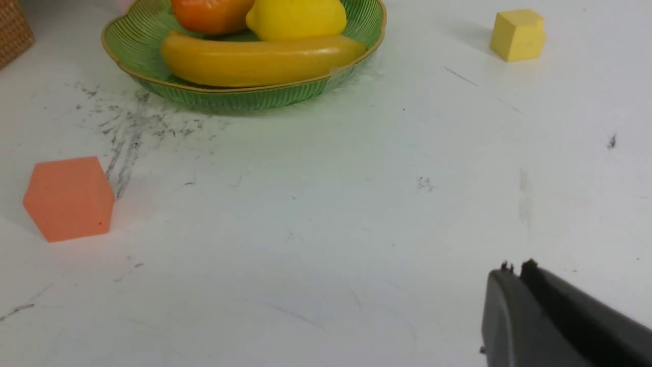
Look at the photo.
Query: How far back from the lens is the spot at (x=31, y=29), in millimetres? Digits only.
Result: 499
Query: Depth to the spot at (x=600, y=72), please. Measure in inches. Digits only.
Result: 16.2
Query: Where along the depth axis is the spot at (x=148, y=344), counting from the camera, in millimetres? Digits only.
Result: 231
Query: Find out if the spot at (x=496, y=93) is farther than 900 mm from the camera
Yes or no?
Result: No
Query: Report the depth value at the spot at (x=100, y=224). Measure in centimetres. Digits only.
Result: 28.0
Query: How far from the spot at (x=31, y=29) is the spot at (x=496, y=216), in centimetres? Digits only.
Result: 51.4
